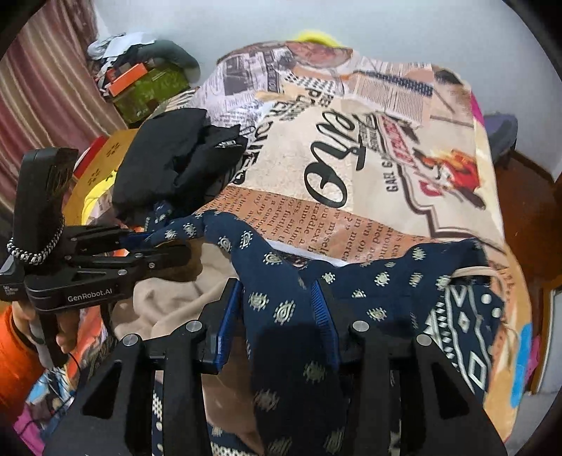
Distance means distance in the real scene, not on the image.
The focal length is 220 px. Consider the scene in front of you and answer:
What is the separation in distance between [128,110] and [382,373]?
1.86m

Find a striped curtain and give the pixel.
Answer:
(41, 87)

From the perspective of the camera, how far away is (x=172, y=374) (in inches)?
1.97

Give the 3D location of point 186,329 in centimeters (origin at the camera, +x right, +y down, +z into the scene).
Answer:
(-3.3, 3.7, 7.3)

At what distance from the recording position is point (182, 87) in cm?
130.8

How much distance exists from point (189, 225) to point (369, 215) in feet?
0.54

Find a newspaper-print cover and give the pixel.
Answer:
(351, 168)

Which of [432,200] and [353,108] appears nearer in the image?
[432,200]

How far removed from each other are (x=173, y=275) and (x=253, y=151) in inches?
8.56

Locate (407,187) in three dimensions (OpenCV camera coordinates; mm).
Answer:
(142, -48, 195)

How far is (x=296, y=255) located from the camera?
20.0 cm

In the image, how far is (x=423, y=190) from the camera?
0.19 meters

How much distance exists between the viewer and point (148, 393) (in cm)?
5.0

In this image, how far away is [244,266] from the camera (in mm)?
130

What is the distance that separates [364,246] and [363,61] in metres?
0.52

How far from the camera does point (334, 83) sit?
410 mm

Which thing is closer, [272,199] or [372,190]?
[372,190]

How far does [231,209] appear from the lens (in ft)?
0.90

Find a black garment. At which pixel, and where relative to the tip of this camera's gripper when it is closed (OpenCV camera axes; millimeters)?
[175, 161], offset (-158, -150, 181)

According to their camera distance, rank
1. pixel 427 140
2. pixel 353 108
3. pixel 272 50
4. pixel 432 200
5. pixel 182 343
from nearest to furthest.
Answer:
pixel 182 343
pixel 432 200
pixel 427 140
pixel 353 108
pixel 272 50
